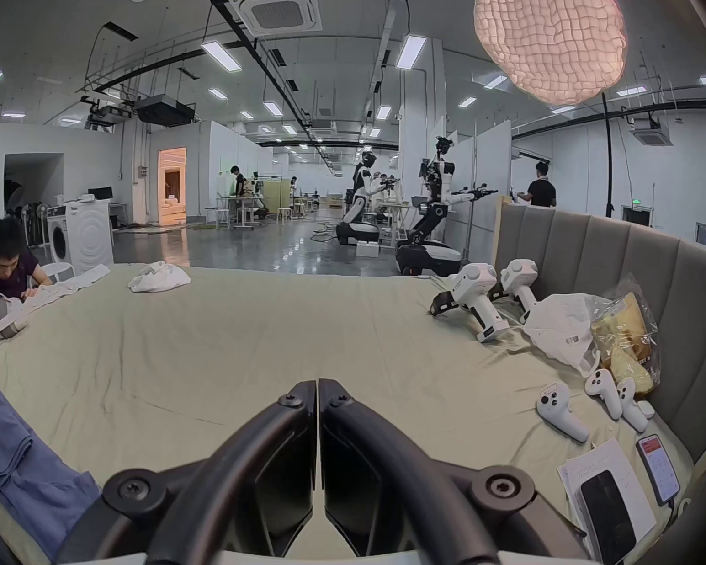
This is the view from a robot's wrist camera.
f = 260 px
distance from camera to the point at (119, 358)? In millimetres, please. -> I'd estimate 378 mm.
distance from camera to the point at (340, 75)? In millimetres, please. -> I'd estimate 5545 mm.
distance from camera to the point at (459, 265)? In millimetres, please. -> I'd estimate 2639 mm.
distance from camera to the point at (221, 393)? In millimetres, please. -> I'd estimate 375 mm.
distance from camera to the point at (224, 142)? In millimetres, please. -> I'd estimate 5934 mm.
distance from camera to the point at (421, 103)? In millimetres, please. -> I'd estimate 5008 mm.
